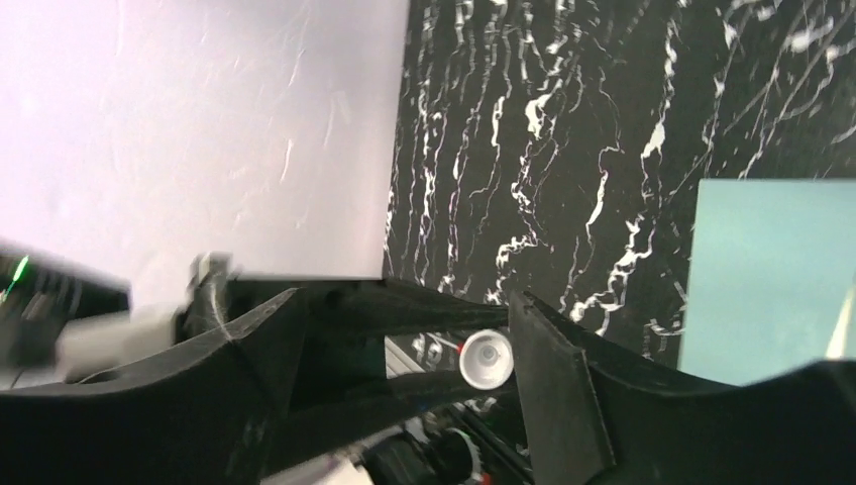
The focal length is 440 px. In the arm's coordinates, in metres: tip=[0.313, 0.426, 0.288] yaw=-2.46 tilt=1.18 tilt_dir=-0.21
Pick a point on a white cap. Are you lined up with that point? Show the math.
White cap: at (486, 364)
Spot straight below the gripper: (736, 256)
Offset right in the picture ≈ 0.008 m (measured in the arm's xy plane; from this camera angle, the point appears left of the landing spot)
Offset up in the picture ≈ -0.026 m
Picture right, in the arm's axes = (cos(yaw), sin(yaw)) = (cos(-2.46), sin(-2.46)) = (-0.777, -0.630)
Picture up, in the arm's axes = (-sin(yaw), cos(yaw)) = (0.630, -0.777)
Move = offset right * picture right + offset up * picture up = 0.008 * (-0.777, -0.630) + (-0.026) * (0.630, -0.777) = (-0.023, 0.015) m
New position = tip + move = (0.313, 0.426) + (-0.023, 0.015) = (0.290, 0.441) m
Distance to move = sqrt((-0.023)^2 + 0.015^2) = 0.027 m
Lined up (within 0.02 m)? 0.027 >= 0.02, so no
